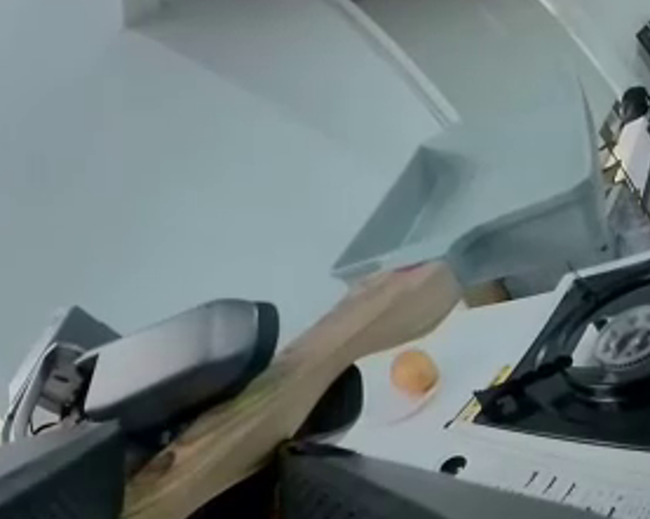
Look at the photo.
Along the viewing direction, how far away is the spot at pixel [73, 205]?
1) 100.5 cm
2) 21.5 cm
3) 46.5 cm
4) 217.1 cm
1
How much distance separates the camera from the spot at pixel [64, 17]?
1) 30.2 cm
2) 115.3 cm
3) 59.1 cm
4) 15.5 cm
2
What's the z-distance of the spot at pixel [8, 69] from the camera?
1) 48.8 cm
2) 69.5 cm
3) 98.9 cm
3
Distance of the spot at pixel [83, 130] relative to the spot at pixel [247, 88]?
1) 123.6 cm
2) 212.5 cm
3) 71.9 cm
3
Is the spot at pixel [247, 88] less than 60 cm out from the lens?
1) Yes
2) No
2
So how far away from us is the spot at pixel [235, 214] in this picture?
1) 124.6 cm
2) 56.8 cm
1
